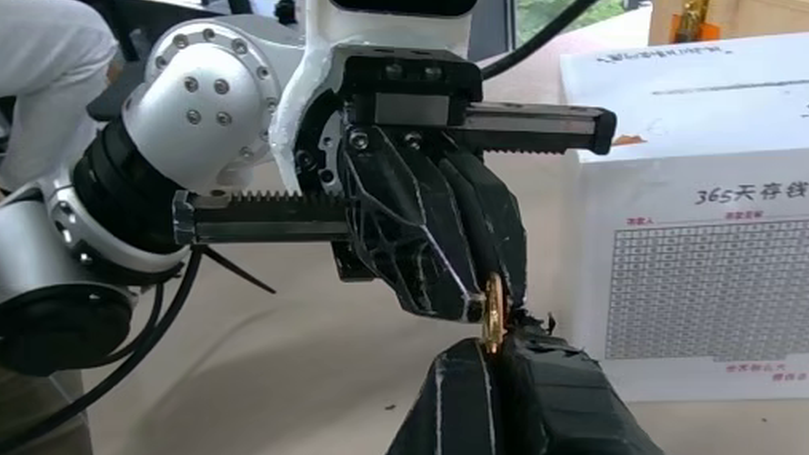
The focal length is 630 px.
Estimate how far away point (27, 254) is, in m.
0.273
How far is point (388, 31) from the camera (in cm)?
17.1
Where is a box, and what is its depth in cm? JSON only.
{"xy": [753, 254], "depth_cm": 27.3}
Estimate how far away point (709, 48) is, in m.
0.319
